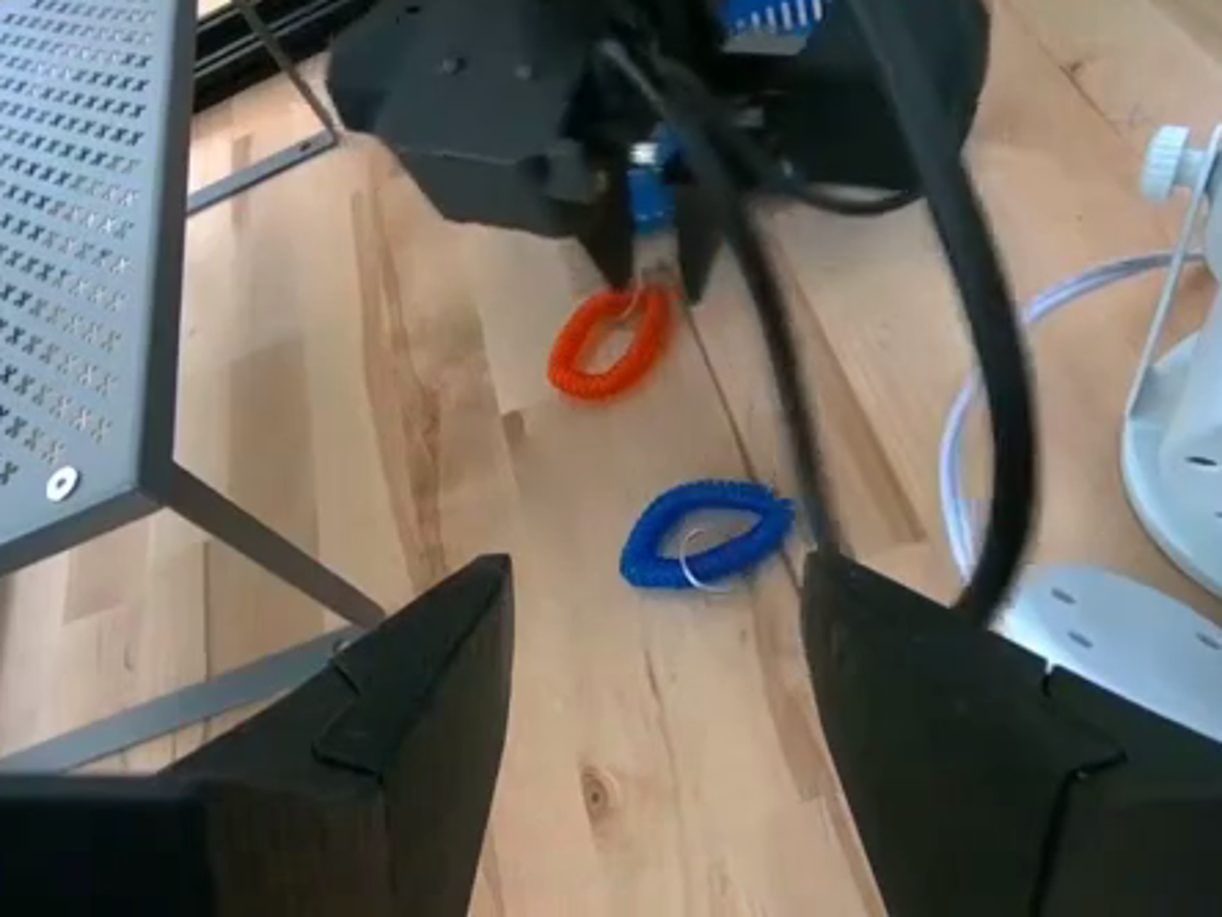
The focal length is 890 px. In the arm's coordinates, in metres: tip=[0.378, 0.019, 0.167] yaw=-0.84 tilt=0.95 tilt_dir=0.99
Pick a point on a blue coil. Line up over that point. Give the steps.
Blue coil: pixel (725, 560)
Where the gripper would land: (835, 810)
Gap right in the image ~ -0.024 m
Gap up in the image ~ 0.078 m
Image right, in the arm's axes = (cos(yaw), sin(yaw)) = (cos(-0.84), sin(-0.84)) = (0.667, -0.745)
Image up, in the arm's axes = (-sin(yaw), cos(yaw)) = (0.745, 0.667)
Move = gap right * image right + gap up * image up = -0.024 * (0.667, -0.745) + 0.078 * (0.745, 0.667) = (0.042, 0.070) m
Target = tip + move = (0.378, 0.019) + (0.042, 0.070) = (0.420, 0.089) m
Distance to move = sqrt(0.042**2 + 0.070**2) = 0.082 m
Lined up before the move (within 0.02 m)? 0.082 >= 0.02, so no
